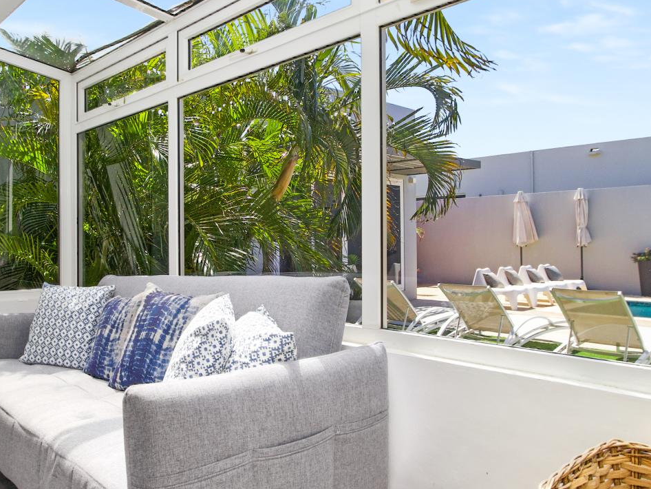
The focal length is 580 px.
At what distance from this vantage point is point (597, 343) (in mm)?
1885

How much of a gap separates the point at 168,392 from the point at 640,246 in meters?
1.39

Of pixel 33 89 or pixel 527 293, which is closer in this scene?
pixel 527 293

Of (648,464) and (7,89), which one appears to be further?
(7,89)

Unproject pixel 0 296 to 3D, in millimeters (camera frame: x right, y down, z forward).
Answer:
(-2385, 382, 4035)

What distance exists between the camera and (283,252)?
284 cm

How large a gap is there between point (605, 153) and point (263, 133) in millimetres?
1565

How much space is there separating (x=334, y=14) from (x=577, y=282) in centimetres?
142

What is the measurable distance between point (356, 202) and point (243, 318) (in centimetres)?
70

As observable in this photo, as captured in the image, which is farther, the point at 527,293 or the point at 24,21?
the point at 24,21

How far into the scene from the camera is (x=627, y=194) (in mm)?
1826

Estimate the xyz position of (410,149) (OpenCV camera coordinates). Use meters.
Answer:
(0.32, -0.37, 2.32)

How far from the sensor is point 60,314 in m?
2.90

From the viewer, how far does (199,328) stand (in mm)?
2014

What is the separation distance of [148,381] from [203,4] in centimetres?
206

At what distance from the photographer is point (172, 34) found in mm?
3363

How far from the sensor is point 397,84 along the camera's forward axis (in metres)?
2.32

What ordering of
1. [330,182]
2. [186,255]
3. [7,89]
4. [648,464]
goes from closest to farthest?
[648,464] → [330,182] → [186,255] → [7,89]

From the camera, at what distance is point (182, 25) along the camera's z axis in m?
3.29

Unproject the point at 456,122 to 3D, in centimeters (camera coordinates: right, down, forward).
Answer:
(47, -45, 220)

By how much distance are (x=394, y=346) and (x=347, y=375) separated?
385 millimetres

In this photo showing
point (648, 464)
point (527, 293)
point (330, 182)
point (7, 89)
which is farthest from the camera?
point (7, 89)

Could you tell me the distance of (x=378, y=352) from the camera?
2164 millimetres
